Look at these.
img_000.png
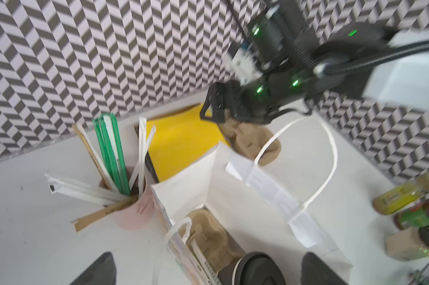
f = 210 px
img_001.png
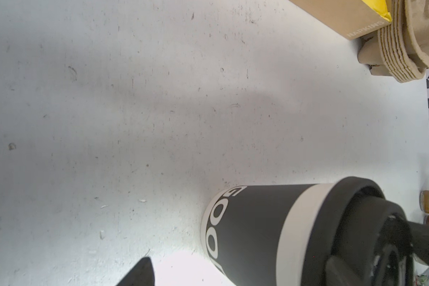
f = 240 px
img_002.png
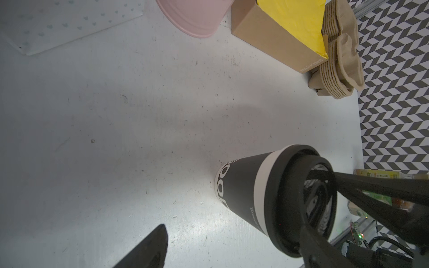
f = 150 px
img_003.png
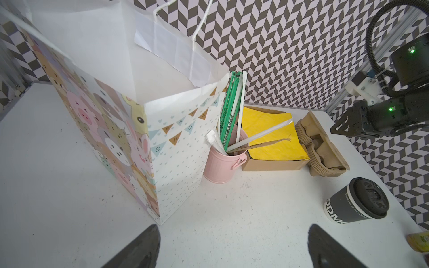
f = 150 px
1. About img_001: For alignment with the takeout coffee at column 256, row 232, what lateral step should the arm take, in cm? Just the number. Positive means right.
+1.2
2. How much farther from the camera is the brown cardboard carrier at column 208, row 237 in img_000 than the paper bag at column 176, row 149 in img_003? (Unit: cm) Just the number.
27.1
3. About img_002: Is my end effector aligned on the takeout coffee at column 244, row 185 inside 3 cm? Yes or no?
Yes
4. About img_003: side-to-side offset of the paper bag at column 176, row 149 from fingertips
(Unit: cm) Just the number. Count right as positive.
-6.1
